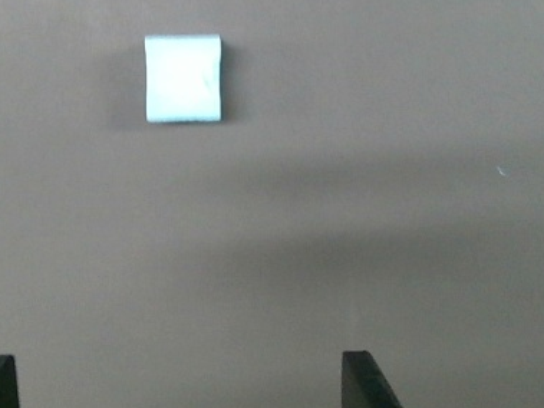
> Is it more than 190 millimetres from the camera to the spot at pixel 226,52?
yes
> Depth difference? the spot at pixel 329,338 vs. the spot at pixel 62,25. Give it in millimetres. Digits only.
102
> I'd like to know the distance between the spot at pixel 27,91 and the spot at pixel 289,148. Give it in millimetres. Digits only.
234
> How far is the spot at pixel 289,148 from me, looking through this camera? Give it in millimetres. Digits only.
497
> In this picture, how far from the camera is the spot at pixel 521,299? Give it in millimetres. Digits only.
558
